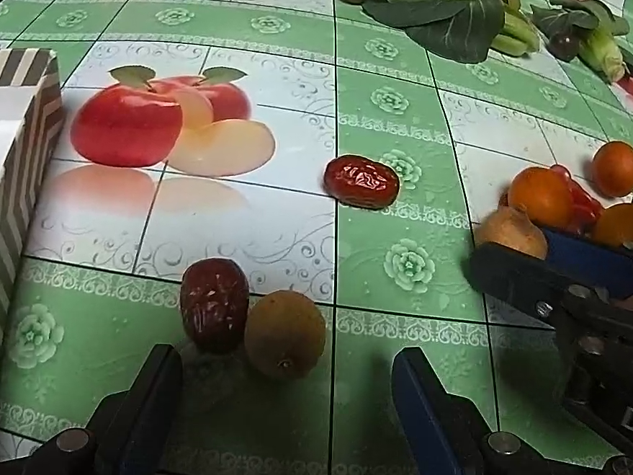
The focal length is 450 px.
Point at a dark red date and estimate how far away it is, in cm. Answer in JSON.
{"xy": [356, 181], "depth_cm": 16.0}
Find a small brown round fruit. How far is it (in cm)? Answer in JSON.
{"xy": [284, 337], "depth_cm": 11.8}
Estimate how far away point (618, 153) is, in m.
0.184
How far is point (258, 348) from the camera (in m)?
0.118
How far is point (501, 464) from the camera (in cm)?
6.9
